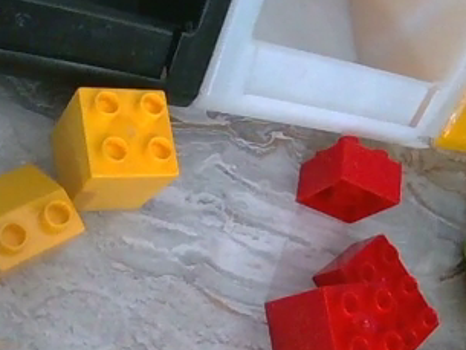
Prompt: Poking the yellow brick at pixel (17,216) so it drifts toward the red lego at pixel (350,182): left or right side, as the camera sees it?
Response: left

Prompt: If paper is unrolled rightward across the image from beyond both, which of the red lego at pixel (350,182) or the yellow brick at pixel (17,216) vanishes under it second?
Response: the red lego

